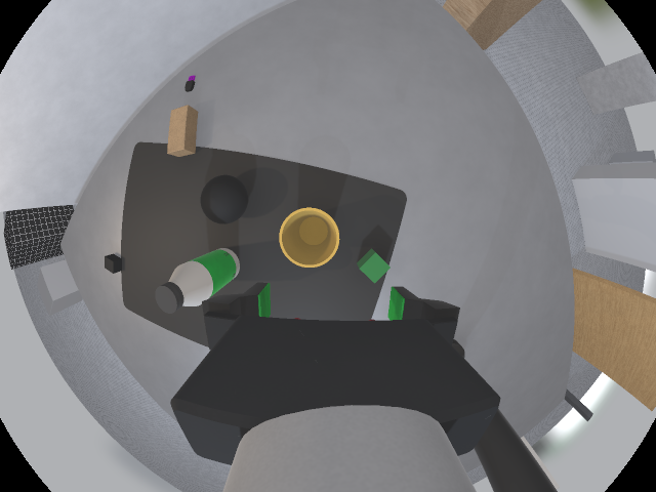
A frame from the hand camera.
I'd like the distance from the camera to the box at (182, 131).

approximately 26.6 cm

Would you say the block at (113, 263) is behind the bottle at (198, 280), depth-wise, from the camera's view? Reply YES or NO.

YES

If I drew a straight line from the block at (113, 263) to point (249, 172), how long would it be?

approximately 33.4 cm

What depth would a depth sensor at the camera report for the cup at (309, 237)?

approximately 32.2 cm

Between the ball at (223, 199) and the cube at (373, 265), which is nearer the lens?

the ball

